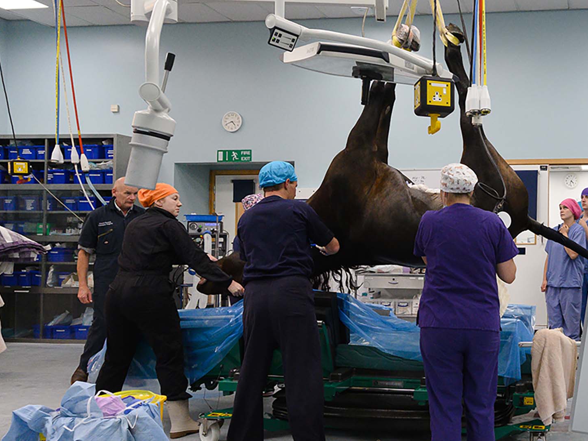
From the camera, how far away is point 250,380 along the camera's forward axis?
3658mm

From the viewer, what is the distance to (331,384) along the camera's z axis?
4.05 m

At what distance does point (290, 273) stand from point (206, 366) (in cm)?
103

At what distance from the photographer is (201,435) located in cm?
416

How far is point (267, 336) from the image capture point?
3.59 meters

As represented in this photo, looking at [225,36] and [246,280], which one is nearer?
[246,280]

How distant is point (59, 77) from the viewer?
930 centimetres

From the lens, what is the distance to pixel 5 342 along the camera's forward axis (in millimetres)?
8364

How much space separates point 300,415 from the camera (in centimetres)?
351

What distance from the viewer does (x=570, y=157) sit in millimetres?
8432

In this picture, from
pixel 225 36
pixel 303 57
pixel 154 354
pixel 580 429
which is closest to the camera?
pixel 580 429

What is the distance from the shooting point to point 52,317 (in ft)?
28.5

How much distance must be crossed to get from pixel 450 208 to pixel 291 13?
585cm

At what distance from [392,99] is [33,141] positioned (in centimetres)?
574

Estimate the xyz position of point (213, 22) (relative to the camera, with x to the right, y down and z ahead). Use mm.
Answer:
(-967, -2372, 9083)

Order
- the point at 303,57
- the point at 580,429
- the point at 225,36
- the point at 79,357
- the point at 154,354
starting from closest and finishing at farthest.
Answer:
1. the point at 580,429
2. the point at 303,57
3. the point at 154,354
4. the point at 79,357
5. the point at 225,36

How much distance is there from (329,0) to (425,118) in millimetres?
5381

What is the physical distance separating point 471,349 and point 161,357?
68.9 inches

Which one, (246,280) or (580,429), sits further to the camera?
(246,280)

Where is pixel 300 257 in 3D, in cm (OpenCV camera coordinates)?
(3, 18, 362)

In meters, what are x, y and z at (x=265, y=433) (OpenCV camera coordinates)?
(-0.17, 1.25, 4.44)

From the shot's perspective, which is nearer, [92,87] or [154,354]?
[154,354]

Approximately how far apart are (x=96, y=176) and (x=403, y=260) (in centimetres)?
505
